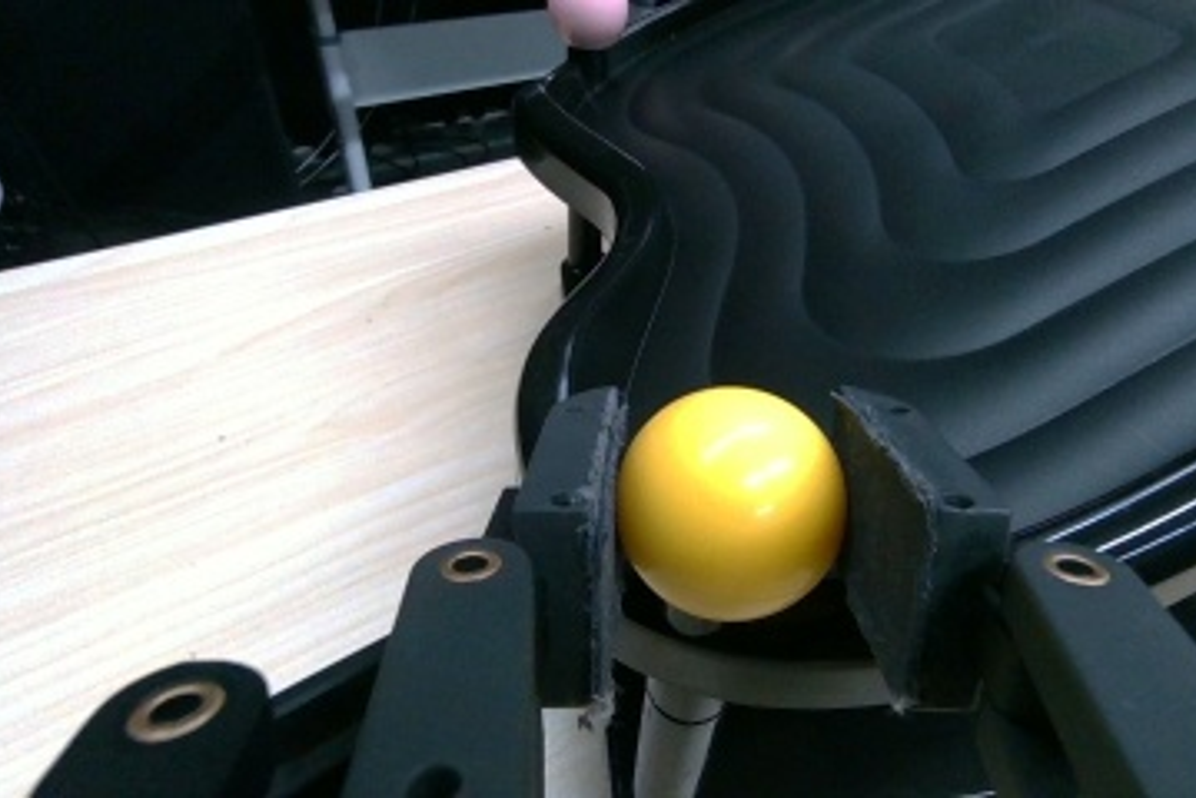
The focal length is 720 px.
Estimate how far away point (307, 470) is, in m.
0.267
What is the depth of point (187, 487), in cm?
25.7
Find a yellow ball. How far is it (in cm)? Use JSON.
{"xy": [729, 510], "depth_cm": 8.5}
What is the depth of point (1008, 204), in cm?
16.2
